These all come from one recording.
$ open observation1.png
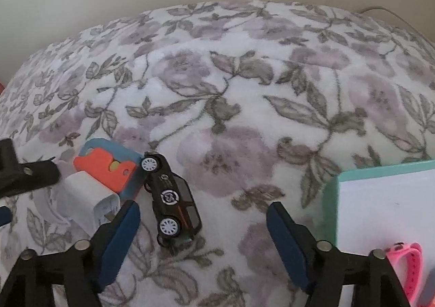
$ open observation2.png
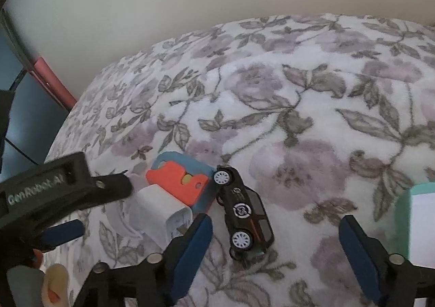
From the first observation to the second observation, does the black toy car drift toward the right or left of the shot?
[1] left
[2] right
2
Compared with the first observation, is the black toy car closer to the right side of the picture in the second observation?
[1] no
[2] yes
2
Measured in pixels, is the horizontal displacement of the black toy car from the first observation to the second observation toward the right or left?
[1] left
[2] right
2
